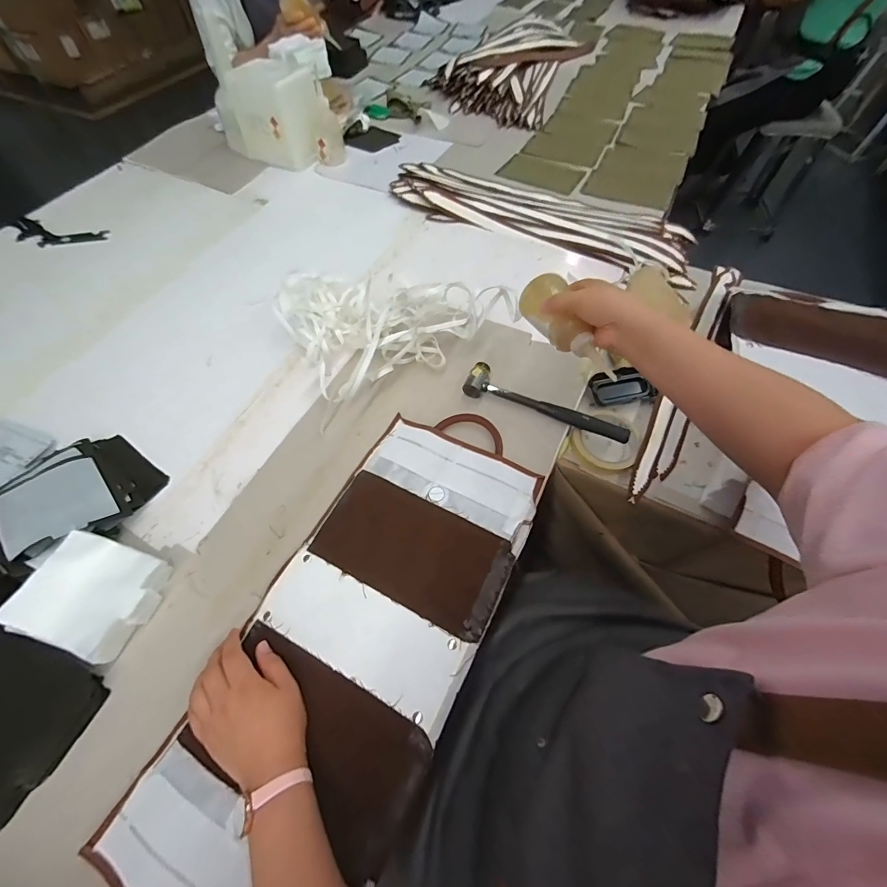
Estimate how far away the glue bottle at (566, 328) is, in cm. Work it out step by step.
Endpoints: (551, 273), (611, 380)
Real size ≈ 15.2 cm
Size in the image = √((611 − 551)² + (380 − 273)²) = 123 px
Focal length ≈ 390 px
Distance = focal length × real size ÷ size in the image = 390 × 15.2 ÷ 123 = 48.2 cm
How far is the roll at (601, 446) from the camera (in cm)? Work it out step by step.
Endpoints: (573, 449), (631, 424)
Real size ≈ 9.1 cm
Size in the image = √((631 − 573)² + (449 − 424)²) = 63 px
Distance = focal length × real size ÷ size in the image = 390 × 9.1 ÷ 63 = 56.3 cm
